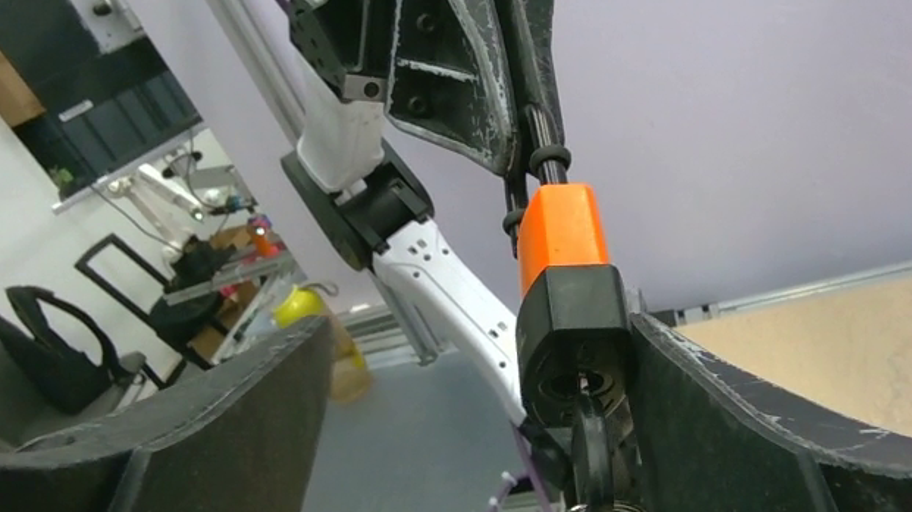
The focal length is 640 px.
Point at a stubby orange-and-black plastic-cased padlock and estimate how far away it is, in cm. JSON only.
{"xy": [576, 349], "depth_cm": 12.8}
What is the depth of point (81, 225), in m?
2.65
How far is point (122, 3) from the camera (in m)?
1.01
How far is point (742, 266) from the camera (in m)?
0.78
